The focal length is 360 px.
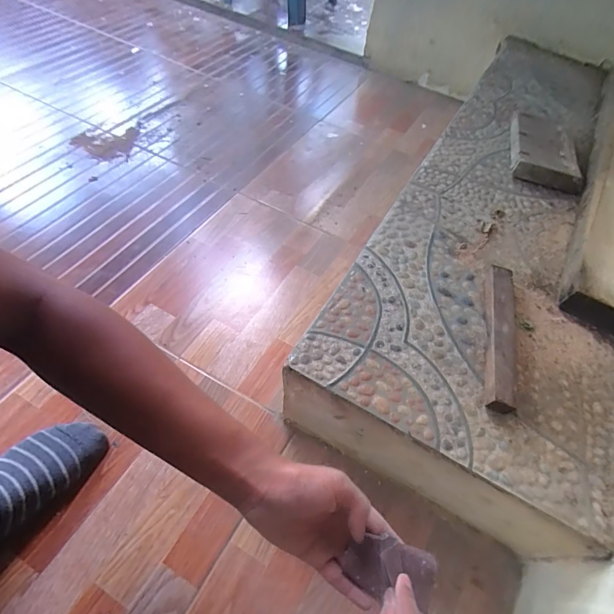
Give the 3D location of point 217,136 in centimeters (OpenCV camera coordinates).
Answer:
(-23.4, -44.5, 97.1)

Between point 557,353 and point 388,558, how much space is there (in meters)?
0.329

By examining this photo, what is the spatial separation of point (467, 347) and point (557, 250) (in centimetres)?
26.2

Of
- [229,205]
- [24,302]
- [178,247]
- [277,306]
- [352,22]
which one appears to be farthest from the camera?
[352,22]

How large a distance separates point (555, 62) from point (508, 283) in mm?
942

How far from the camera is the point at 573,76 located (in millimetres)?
959

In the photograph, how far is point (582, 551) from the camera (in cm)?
33.3

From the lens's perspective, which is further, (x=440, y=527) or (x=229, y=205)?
(x=229, y=205)

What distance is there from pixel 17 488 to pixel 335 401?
0.407 m

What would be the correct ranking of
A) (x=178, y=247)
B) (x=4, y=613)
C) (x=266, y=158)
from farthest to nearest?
(x=266, y=158), (x=178, y=247), (x=4, y=613)

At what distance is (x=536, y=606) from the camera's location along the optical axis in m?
0.383

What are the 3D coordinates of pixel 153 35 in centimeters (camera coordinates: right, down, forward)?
(-56.2, -99.4, 139.4)

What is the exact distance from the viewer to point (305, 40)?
138.4 cm

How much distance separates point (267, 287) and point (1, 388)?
0.446 m

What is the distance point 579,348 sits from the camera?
446 millimetres

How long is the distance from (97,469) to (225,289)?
355mm

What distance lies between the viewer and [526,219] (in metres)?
0.590

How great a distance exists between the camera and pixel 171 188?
85.7cm

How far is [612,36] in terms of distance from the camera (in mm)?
961

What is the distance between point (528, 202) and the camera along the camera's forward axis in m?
0.618

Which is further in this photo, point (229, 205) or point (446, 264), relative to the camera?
point (229, 205)

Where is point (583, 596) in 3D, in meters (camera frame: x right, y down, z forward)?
(0.272, 0.285, 0.326)

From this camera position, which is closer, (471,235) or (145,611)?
(145,611)
